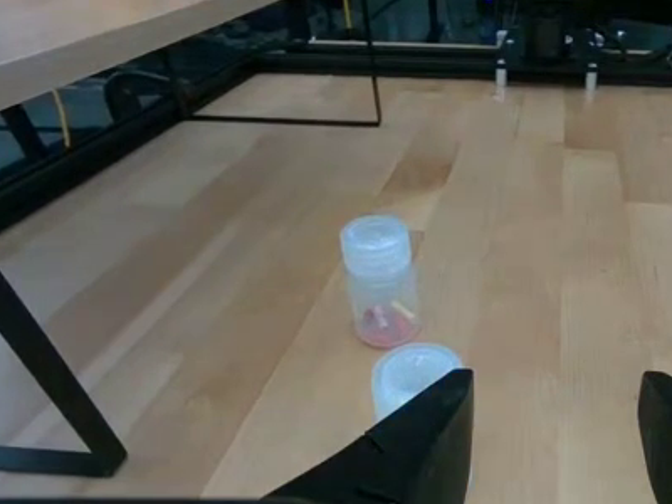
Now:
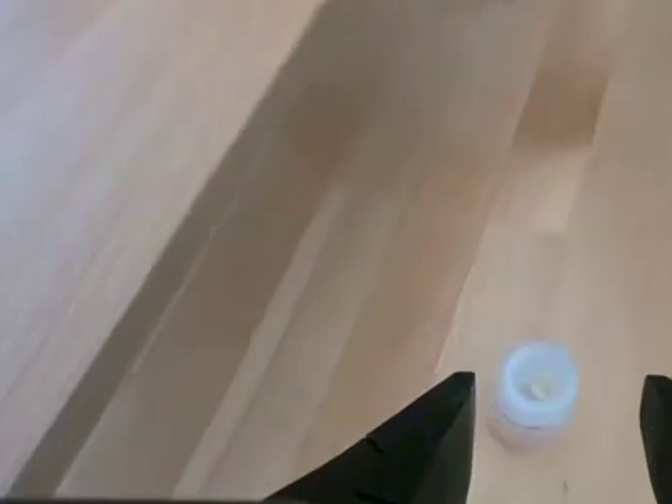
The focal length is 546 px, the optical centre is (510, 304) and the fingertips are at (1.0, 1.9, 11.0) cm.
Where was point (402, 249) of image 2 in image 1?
[285, 250]
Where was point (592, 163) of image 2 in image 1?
[445, 195]
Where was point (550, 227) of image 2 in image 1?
[412, 228]
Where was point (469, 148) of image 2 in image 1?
[346, 194]
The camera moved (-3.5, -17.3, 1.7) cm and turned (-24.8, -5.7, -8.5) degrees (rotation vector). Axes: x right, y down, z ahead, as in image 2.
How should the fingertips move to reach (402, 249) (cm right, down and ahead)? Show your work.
In image 1: (285, 250)
Lens distortion: small
Without the rotation = (285, 250) rotated by (24.8, 5.7, 8.5) degrees = (346, -44)
Shift in y = -44 - 249 = -293 px
Pixels from centre = -44 - 304 = -348 px
Depth = (focal length * move down - pixels from centre * move ahead) / shift = (546 * (-17.3) - (-348) * 1.7) / (-293) = (-9445.8 - (-591.6)) / (-293) = -8854.2 / (-293) = 30.2 cm
Right of the camera = (x - centre x) * depth / focal length = (402 - 510) * 30.2 / 546 = -6.0 cm
Down from the camera = (y - centre y) * depth / focal length = (249 - 304) * 30.2 / 546 = -3.0 cm
Offset = (right, down, depth) - fingertips = (-6.0, -3.0, 30.2) - (1.0, 1.9, 11.0) = (-7.0, -4.9, 19.2) cm
Between the fingers? no
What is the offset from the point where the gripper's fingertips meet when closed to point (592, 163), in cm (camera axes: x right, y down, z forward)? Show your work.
In image 1: (445, 195)
Lens distortion: small
Without the rotation = (445, 195) rotated by (24.8, 5.7, 8.5) degrees = (533, -98)
Shift in y = -98 - 163 = -261 px
Pixels from centre = -98 - 304 = -402 px
Depth = (focal length * move down - pixels from centre * move ahead) / shift = (546 * (-17.3) - (-402) * 1.7) / (-261) = (-9445.8 - (-683.4)) / (-261) = -8762.4 / (-261) = 33.6 cm
Right of the camera = (x - centre x) * depth / focal length = (592 - 510) * 33.6 / 546 = 5.0 cm
Down from the camera = (y - centre y) * depth / focal length = (163 - 304) * 33.6 / 546 = -8.7 cm
Offset = (right, down, depth) - fingertips = (5.0, -8.7, 33.6) - (1.0, 1.9, 11.0) = (4.0, -10.6, 22.6) cm
Between the fingers? no
